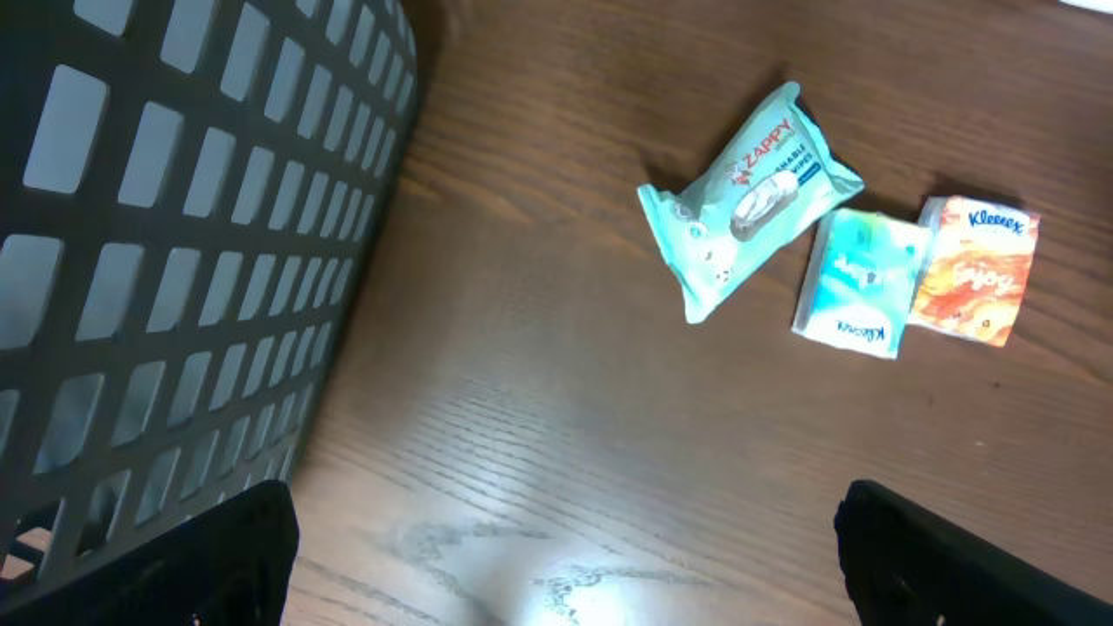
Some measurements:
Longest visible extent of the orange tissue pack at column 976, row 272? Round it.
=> Approx. 7 cm.
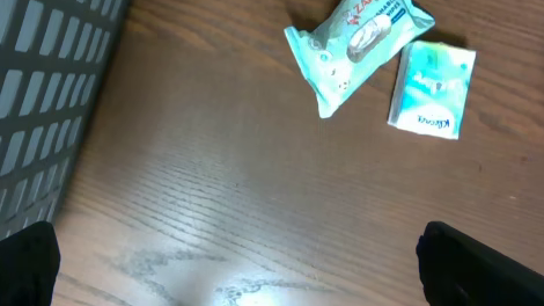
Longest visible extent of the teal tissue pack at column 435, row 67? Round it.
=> Approx. 8 cm.
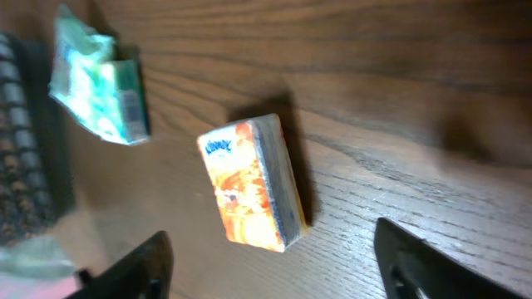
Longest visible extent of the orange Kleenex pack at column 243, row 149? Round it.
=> Approx. 7 cm.
